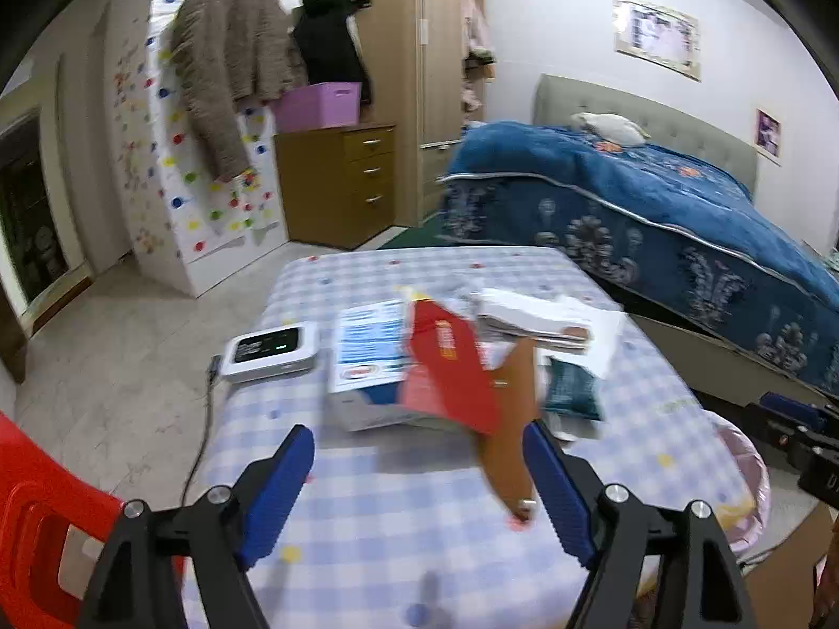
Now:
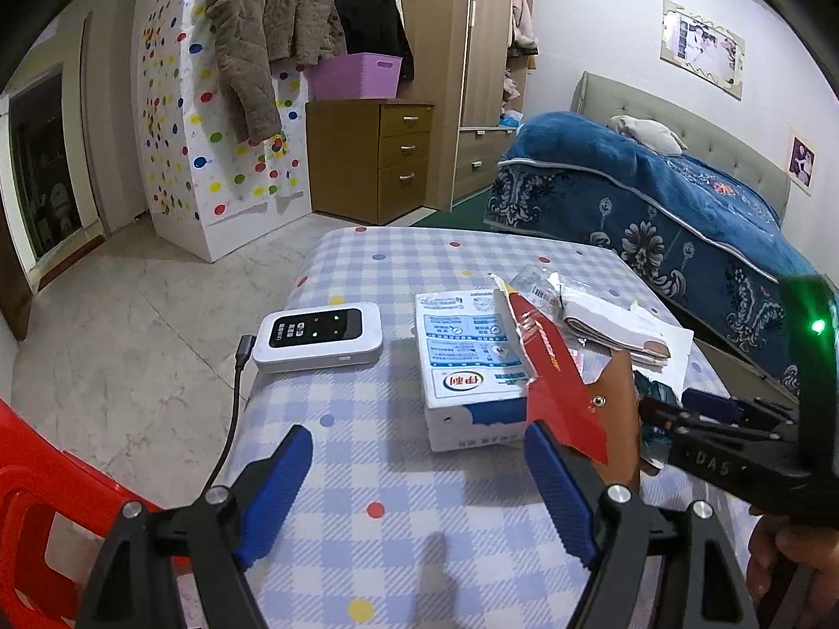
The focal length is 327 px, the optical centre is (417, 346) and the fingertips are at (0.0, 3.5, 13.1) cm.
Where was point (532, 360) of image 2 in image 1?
[416, 351]
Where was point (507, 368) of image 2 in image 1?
[400, 360]
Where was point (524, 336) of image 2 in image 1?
[408, 334]
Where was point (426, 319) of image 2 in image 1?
[343, 329]
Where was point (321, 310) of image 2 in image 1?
[273, 331]
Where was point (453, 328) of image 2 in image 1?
[364, 333]
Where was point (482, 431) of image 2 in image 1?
[380, 411]
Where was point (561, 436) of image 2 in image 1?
[438, 412]
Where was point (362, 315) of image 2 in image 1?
[304, 332]
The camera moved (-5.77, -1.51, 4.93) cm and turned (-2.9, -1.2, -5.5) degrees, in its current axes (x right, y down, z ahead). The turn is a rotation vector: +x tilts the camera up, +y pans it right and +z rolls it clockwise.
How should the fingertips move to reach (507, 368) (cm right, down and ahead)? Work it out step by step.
Match in image 1: (400, 360)
Lens distortion: small
Corrected for the turn = (400, 360) rotated by (2.9, 1.2, 5.5) degrees = (406, 342)
Shift in x = 406 - 507 = -101 px
Pixels from centre = 406 - 417 = -11 px
Depth = (focal length * move right - pixels from centre * move ahead) / shift = (327 * (-5.77) - (-11) * 4.93) / (-101) = (-1886.79 - (-54.23)) / (-101) = -1832.56 / (-101) = 18.1 cm
Right of the camera = (x - centre x) * depth / focal length = (507 - 417) * 18.1 / 327 = 5.0 cm
Down from the camera = (y - centre y) * depth / focal length = (368 - 346) * 18.1 / 327 = 1.2 cm
Offset = (right, down, depth) - fingertips = (5.0, 1.2, 18.1) - (0.0, 3.5, 13.1) = (5.0, -2.3, 5.0) cm
Would the fingertips close on that exact spot? no
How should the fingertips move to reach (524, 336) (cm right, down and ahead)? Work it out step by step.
Match in image 1: (408, 334)
Lens distortion: small
Corrected for the turn = (408, 334) rotated by (2.9, 1.2, 5.5) degrees = (417, 317)
Shift in x = 417 - 524 = -107 px
Pixels from centre = 417 - 417 = 0 px
Depth = (focal length * move right - pixels from centre * move ahead) / shift = (327 * (-5.77) - 0 * 4.93) / (-107) = (-1886.79 - 0) / (-107) = -1886.79 / (-107) = 17.6 cm
Right of the camera: about 6.0 cm
Down from the camera: about -0.6 cm
Offset = (right, down, depth) - fingertips = (6.0, -0.6, 17.6) - (0.0, 3.5, 13.1) = (6.0, -4.1, 4.5) cm
Would the fingertips close on that exact spot? no
